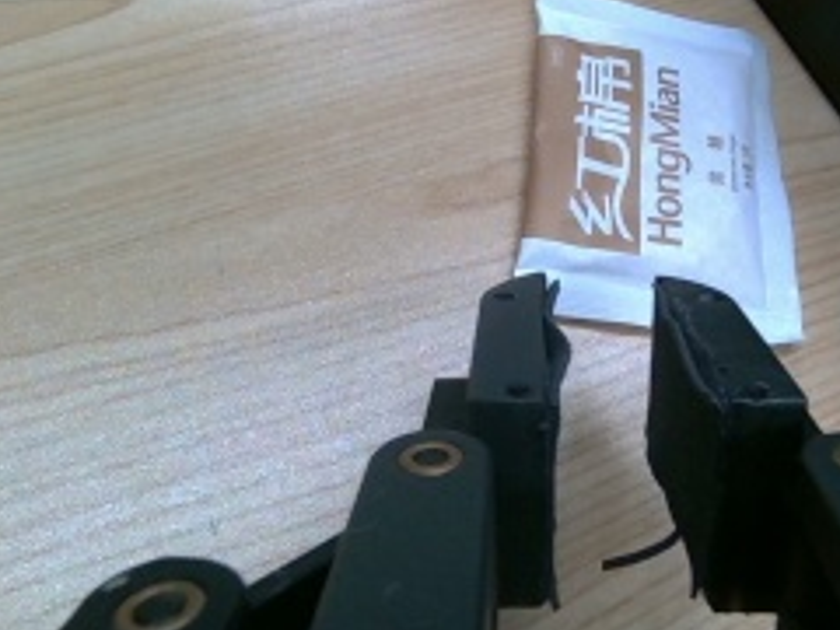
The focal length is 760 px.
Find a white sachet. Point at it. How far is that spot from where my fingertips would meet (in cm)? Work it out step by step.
Where the fingertips would meet: pixel (604, 344), depth: about 11.2 cm
White sachet: pixel (656, 201), depth: about 13.4 cm
Ahead = object depth - fingertip depth = 13.4 - 11.2 = 2.2 cm
Right of the fingertips: about 1.1 cm
Down from the fingertips: about -2.4 cm
Distance = sqrt(ahead^2 + right^2 + down^2) = sqrt(2.2^2 + 1.1^2 + (-2.4)^2) = 3.4 cm
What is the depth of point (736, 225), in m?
0.135
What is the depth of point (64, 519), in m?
0.096
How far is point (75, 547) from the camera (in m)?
0.095
